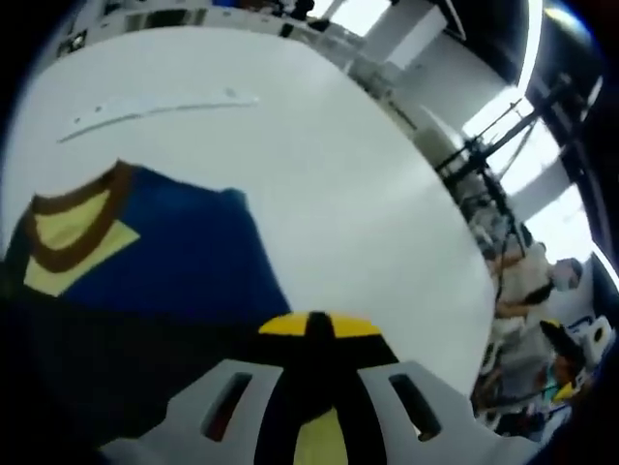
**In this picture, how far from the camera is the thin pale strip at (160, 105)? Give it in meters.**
~0.160 m

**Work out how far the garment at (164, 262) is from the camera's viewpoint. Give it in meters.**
~0.107 m

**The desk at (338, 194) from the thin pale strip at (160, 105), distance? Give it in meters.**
~0.252 m

